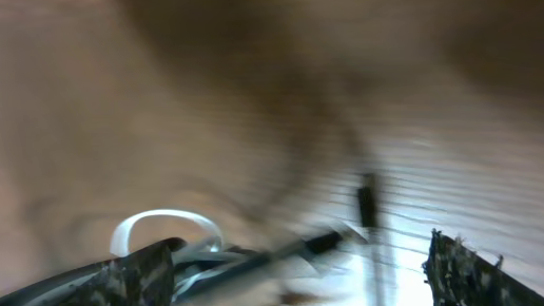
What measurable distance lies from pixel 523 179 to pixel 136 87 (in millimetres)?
262

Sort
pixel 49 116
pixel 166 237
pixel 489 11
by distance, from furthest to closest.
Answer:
pixel 49 116 > pixel 166 237 > pixel 489 11

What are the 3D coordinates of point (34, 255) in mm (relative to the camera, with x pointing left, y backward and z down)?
(271, -404, 118)

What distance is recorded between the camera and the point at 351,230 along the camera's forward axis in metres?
0.19

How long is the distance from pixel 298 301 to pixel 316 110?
118 mm

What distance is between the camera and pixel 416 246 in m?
0.17

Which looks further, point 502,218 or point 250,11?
point 250,11

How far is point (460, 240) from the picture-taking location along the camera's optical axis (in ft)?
0.52

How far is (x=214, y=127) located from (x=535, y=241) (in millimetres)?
189

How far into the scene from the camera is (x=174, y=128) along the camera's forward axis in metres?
0.26

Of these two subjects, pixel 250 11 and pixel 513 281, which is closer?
pixel 513 281

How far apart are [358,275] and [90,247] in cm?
27.0

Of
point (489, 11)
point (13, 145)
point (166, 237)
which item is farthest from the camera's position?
point (13, 145)

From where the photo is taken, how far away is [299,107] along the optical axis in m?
0.20

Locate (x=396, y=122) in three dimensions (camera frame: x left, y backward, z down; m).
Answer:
(-0.063, -0.170, -0.015)

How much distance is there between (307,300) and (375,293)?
0.147ft

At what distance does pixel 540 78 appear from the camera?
0.14 meters

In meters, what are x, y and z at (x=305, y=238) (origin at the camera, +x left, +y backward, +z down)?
(-0.020, -0.205, 0.052)

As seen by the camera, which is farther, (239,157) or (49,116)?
(49,116)

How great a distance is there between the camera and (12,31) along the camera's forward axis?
37.7 centimetres

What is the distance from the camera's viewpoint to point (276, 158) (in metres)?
0.21

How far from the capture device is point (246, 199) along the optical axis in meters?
0.23

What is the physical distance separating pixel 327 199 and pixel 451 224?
6.6cm
